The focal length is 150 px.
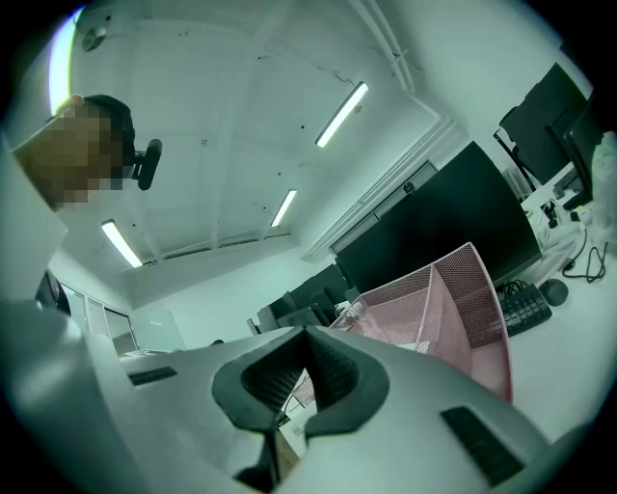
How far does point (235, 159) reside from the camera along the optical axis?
1.98m

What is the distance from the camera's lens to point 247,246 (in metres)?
3.83

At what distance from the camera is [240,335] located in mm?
2616

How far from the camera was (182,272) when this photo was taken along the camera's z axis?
8.772ft

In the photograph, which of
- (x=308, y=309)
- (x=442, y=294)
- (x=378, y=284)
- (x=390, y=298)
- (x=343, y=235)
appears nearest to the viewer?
(x=442, y=294)

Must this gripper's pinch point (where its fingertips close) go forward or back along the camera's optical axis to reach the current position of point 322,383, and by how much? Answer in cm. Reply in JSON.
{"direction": "back", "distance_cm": 3.4}

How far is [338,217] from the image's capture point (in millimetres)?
3346

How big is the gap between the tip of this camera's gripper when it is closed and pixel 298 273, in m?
4.05

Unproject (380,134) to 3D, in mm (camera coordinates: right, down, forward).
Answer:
(1423, -2279, 2320)

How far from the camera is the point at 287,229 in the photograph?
4.75 metres

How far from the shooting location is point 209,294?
2.74 metres

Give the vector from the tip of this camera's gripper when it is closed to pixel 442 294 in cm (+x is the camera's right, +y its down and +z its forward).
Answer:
(24.1, 3.0, 9.2)

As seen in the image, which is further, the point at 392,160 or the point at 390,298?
the point at 392,160

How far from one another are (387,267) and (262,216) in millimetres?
3680

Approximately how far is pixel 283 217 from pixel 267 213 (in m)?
0.59

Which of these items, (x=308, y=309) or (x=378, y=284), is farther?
(x=308, y=309)

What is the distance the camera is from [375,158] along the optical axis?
2566 mm

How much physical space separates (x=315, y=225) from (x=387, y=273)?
373.1 centimetres

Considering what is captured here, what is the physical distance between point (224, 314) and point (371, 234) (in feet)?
10.99

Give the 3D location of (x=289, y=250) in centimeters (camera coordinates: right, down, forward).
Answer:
(-59.9, 7.1, 440.6)

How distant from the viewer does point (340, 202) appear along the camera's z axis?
11.109ft

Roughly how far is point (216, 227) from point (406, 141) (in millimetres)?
4217

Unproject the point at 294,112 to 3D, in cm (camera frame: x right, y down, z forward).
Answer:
(-22.8, -208.7, 175.8)

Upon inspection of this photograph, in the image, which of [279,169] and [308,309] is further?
[279,169]

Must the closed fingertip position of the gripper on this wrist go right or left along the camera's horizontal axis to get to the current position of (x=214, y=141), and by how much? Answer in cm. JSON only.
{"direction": "left", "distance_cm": 129.0}

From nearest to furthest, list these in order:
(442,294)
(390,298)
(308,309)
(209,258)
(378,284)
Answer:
1. (442,294)
2. (390,298)
3. (378,284)
4. (308,309)
5. (209,258)

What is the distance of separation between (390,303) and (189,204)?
10.019ft
